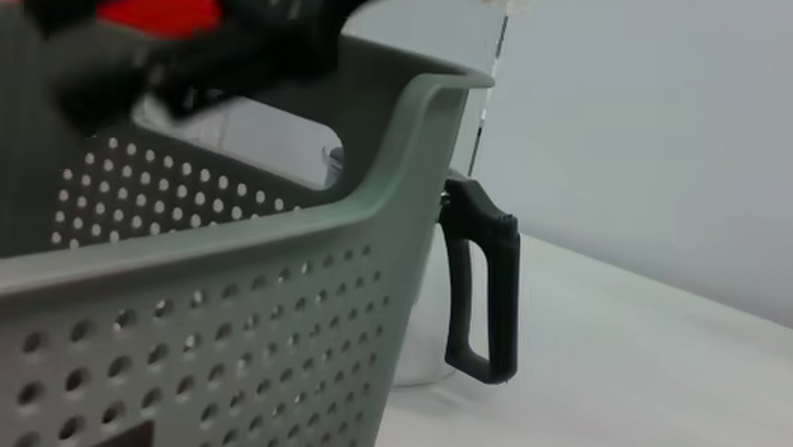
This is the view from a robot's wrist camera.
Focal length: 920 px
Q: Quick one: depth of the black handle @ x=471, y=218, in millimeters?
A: 484mm
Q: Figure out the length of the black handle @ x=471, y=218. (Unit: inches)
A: 4.2in
